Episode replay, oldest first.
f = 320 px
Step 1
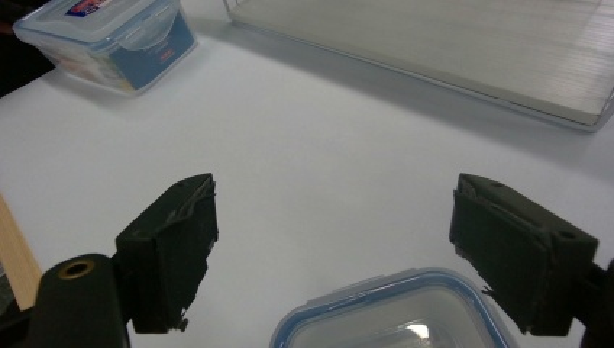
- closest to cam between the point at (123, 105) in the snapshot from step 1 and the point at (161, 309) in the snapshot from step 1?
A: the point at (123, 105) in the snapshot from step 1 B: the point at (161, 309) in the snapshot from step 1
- B
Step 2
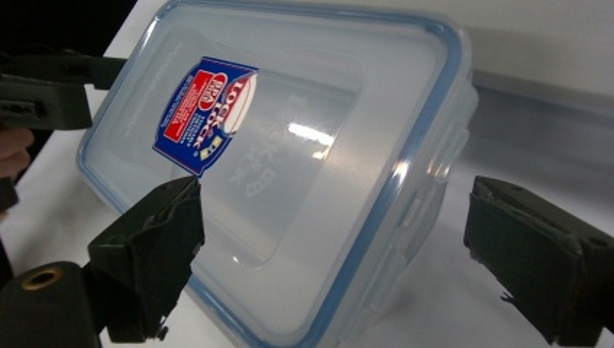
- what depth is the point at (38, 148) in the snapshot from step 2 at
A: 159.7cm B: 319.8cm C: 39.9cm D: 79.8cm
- C
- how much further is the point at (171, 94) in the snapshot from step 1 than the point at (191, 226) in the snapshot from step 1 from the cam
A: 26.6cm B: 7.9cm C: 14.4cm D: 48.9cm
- A
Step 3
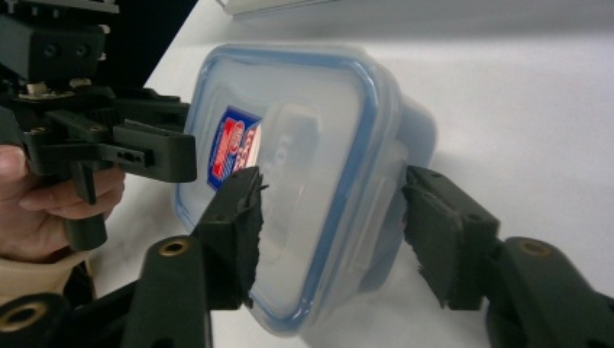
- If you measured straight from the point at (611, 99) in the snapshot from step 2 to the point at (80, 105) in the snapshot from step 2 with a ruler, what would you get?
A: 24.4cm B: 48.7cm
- A
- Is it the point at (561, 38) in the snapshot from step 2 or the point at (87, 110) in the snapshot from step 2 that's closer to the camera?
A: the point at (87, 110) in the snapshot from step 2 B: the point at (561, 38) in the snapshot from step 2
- B
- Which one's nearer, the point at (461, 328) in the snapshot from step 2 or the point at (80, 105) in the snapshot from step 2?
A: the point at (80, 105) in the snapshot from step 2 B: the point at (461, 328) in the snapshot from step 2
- B
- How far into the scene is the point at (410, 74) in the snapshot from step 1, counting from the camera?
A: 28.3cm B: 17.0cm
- A
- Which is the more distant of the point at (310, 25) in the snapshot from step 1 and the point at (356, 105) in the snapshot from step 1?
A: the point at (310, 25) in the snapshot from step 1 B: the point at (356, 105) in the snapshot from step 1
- A
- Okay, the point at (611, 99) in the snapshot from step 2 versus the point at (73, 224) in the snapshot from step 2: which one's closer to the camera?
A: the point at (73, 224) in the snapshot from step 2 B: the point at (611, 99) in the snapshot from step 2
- B
